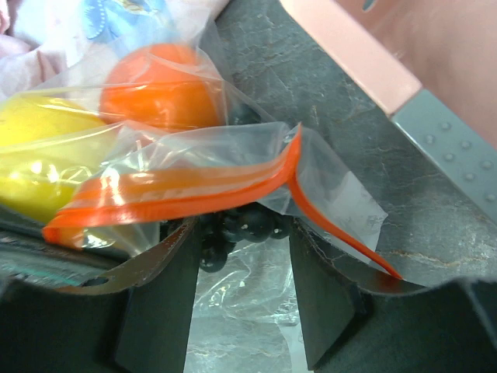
Which way across the photo must the orange fruit at [161, 92] be dragged so that it reaches the yellow fruit at [42, 171]? Answer right or left.
Left
To get to the yellow fruit at [42, 171], does the orange fruit at [161, 92] need to travel up or down in the frame?
Down
